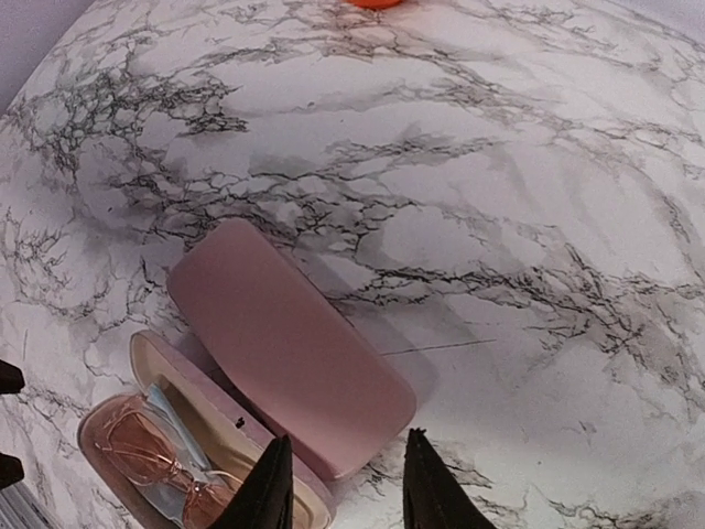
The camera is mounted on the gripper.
how far away is the point at (415, 236) from the camera in this shot
Answer in a sentence.
Answer: Along the camera's viewing axis, the point at (415, 236) is 23.8 centimeters out.
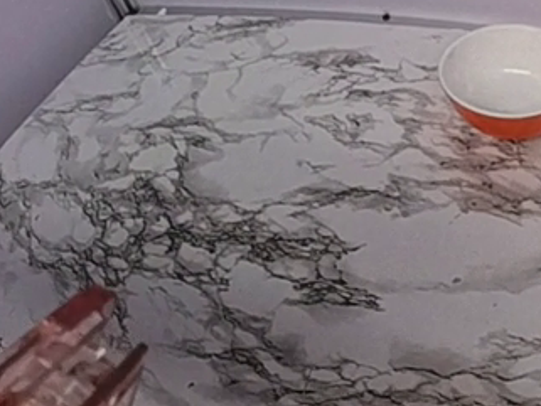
how far away is the point at (258, 130) from the camera in this shot
Answer in a sentence.
Answer: Along the camera's viewing axis, the point at (258, 130) is 55.6 centimeters out.
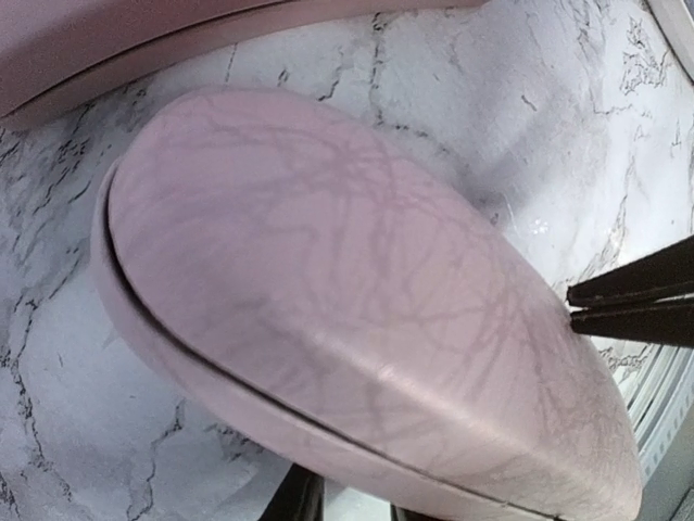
how far away is the point at (465, 74) from the camera in this shot
Answer in a sentence.
Answer: Along the camera's viewing axis, the point at (465, 74) is 10.0 centimeters out.
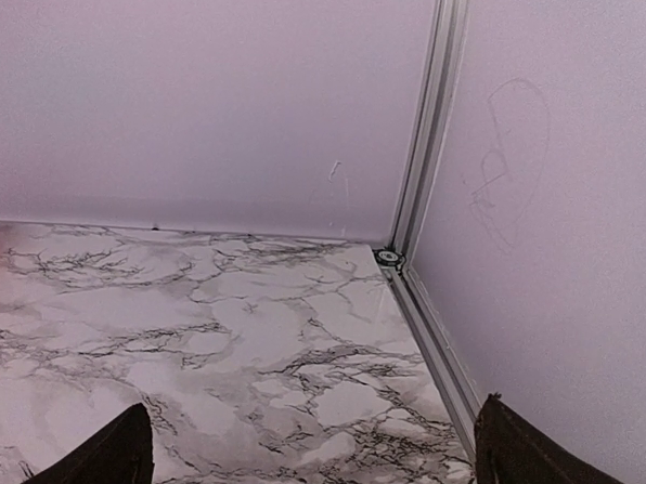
how far away is the point at (155, 370) from the camera in this shot
Answer in a sentence.
Answer: Along the camera's viewing axis, the point at (155, 370) is 25.5 centimeters out.
